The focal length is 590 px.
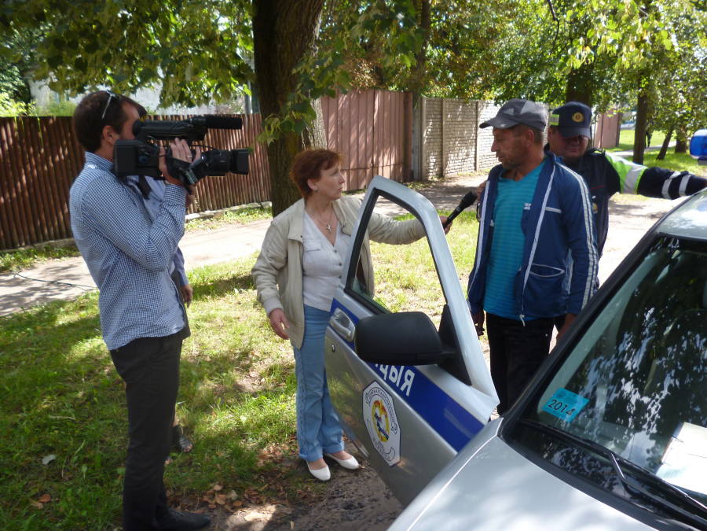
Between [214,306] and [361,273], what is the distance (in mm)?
3611

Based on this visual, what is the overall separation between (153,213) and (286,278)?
831 mm

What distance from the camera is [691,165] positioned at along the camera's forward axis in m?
21.6

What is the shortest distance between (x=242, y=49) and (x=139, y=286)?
5586 mm

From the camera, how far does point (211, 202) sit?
430 inches

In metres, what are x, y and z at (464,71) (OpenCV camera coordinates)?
(3.33, -5.82, 17.77)

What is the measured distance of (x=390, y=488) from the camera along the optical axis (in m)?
2.24

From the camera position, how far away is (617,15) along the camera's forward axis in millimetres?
6203

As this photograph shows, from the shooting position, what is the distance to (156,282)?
2506 mm

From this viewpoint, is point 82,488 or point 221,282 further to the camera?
point 221,282

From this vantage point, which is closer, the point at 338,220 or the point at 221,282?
the point at 338,220

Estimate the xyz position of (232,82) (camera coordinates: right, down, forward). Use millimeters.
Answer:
(-1187, -1790, 5797)

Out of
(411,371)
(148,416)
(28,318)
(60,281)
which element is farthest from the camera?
(60,281)

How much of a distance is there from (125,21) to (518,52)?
13.7m

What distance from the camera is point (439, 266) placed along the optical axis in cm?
193

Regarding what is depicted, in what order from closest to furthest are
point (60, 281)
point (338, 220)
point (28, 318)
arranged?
point (338, 220) → point (28, 318) → point (60, 281)

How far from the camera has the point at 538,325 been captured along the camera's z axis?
293 cm

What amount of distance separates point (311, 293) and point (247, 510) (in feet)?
4.05

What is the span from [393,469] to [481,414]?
59 cm

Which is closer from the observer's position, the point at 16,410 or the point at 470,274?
the point at 470,274

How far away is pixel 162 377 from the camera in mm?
2553

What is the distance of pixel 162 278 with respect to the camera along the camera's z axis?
2551 mm

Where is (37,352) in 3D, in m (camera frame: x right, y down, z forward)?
(-2.67, 0.73, 5.01)
